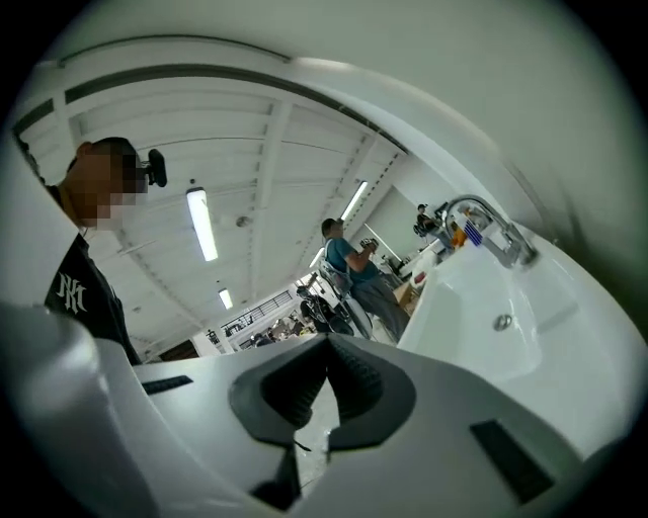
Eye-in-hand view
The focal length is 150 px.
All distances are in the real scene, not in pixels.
distance point (449, 221) to point (394, 183) - 5.16 m
point (267, 219) camera depth - 2.93 m
nearest to cam (point (404, 306)|point (449, 221)) - point (449, 221)
